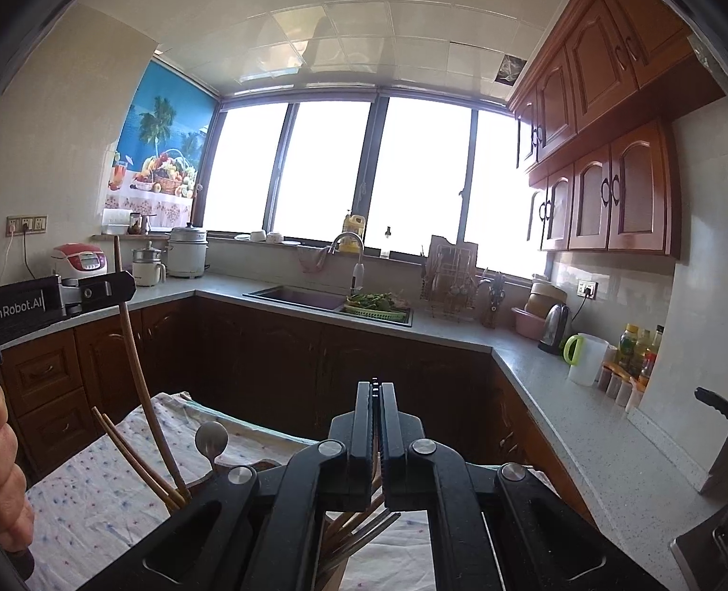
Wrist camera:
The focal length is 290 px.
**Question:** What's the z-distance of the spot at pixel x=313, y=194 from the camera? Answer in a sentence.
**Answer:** In this image, the depth of the spot at pixel x=313, y=194 is roughly 195 centimeters.

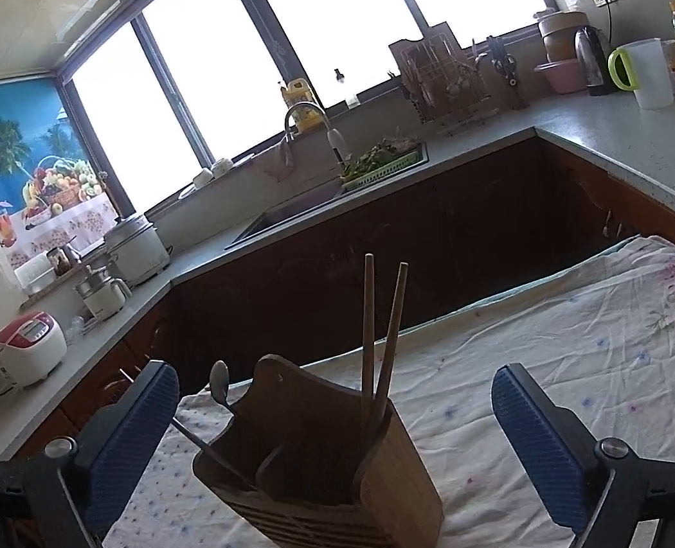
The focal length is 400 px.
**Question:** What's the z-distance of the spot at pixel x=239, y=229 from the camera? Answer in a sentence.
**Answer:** In this image, the depth of the spot at pixel x=239, y=229 is roughly 174 centimeters.

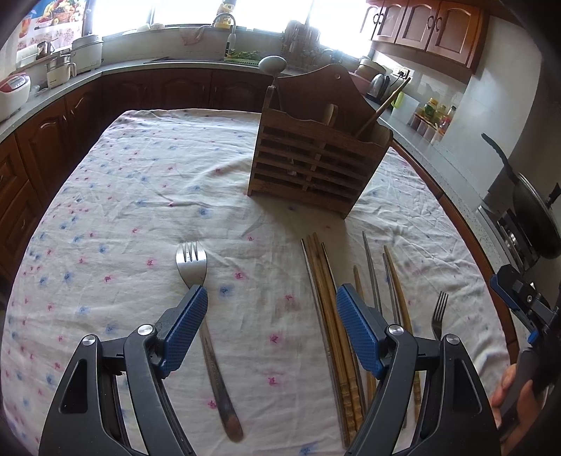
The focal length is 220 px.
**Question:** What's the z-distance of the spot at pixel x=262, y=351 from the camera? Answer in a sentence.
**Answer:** In this image, the depth of the spot at pixel x=262, y=351 is roughly 16 centimeters.

